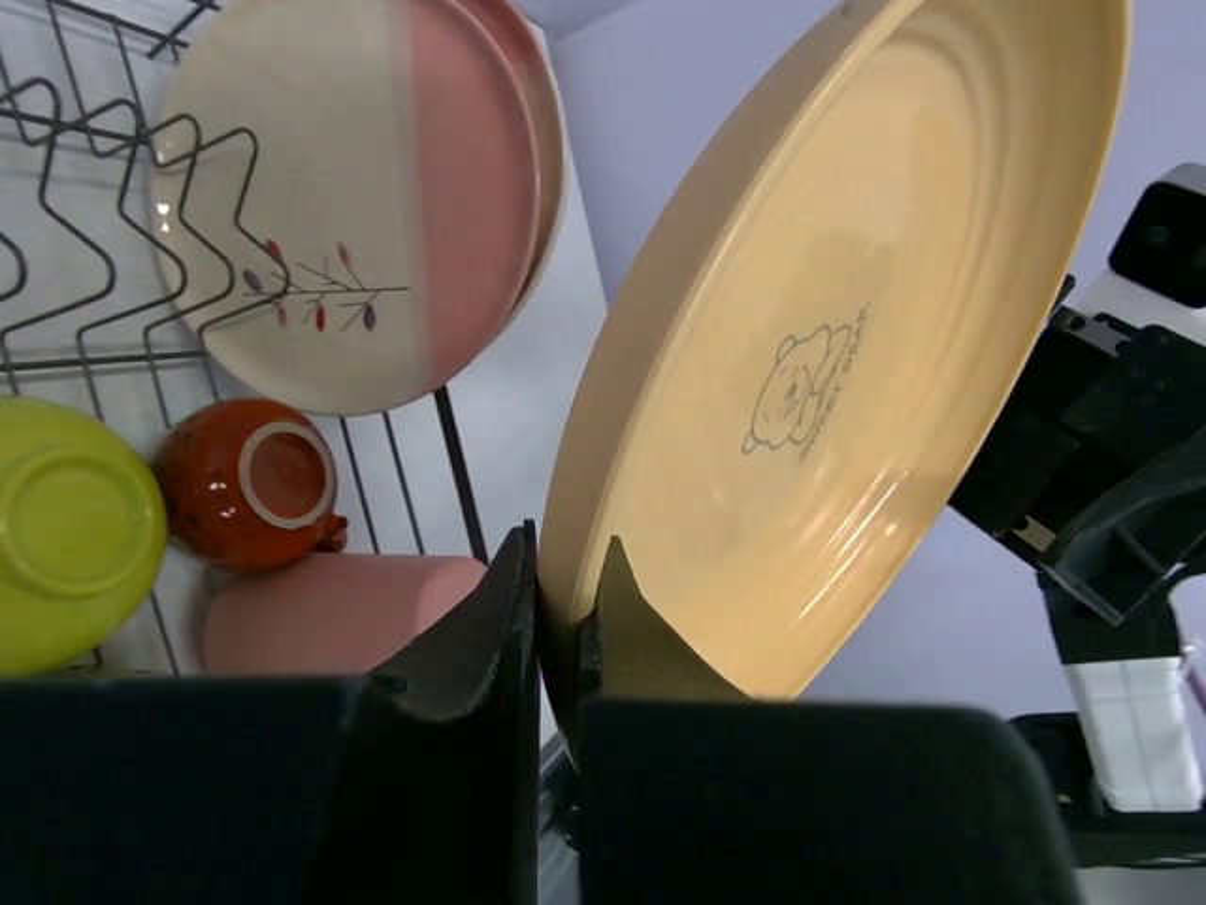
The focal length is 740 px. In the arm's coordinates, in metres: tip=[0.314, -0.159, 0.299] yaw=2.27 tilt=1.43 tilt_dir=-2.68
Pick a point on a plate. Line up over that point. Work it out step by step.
Plate: at (396, 187)
Spot straight below the gripper: (41, 630)
Gap right in the picture ~ 0.058 m
Gap up in the picture ~ 0.212 m
Picture right, in the arm's axes = (cos(yaw), sin(yaw)) = (cos(2.27), sin(2.27)) = (-0.644, 0.765)
Picture up, in the arm's axes = (-sin(yaw), cos(yaw)) = (-0.765, -0.644)
Move = gap right * picture right + gap up * picture up = 0.058 * (-0.644, 0.765) + 0.212 * (-0.765, -0.644) = (-0.200, -0.092) m
Target = tip + move = (0.314, -0.159) + (-0.200, -0.092) = (0.114, -0.251) m
Length of the move = sqrt((-0.200)**2 + (-0.092)**2) = 0.220 m
Lined up before the move (within 0.02 m)? 0.220 >= 0.02, so no
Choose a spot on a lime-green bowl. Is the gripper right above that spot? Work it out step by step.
Lime-green bowl: at (81, 504)
Spot straight below the gripper: (41, 630)
Gap right in the picture ~ -0.004 m
Gap up in the picture ~ 0.044 m
Picture right, in the arm's axes = (cos(yaw), sin(yaw)) = (cos(2.27), sin(2.27)) = (-0.644, 0.765)
Picture up, in the arm's axes = (-sin(yaw), cos(yaw)) = (-0.765, -0.644)
Move = gap right * picture right + gap up * picture up = -0.004 * (-0.644, 0.765) + 0.044 * (-0.765, -0.644) = (-0.031, -0.031) m
Target = tip + move = (0.314, -0.159) + (-0.031, -0.031) = (0.283, -0.190) m
Length of the move = sqrt((-0.031)**2 + (-0.031)**2) = 0.044 m
Lined up (within 0.02 m)? 0.044 >= 0.02, so no
